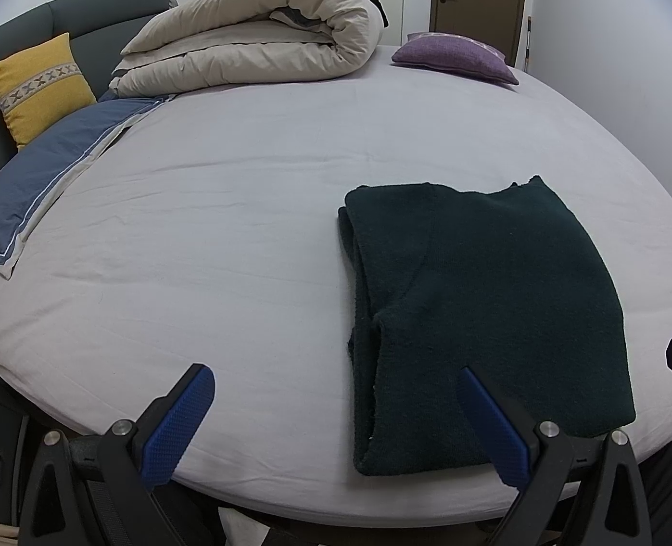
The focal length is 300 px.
the bed located at (x=237, y=244) vs the rolled beige duvet located at (x=257, y=57) farther = The rolled beige duvet
measured depth of the purple cushion located at (x=454, y=57) = 69 cm
range the rolled beige duvet located at (x=257, y=57) to the bed located at (x=237, y=244) = 63 cm
point-to-point distance the purple cushion located at (x=454, y=57)–the dark green knit garment located at (x=488, y=311) = 91 cm
point (x=465, y=137) to point (x=282, y=429) dist = 48 cm
closest to lens, point (x=86, y=207) or the dark green knit garment located at (x=488, y=311) = The dark green knit garment located at (x=488, y=311)
Euclidean point (x=201, y=256)–point (x=533, y=149) = 54 cm
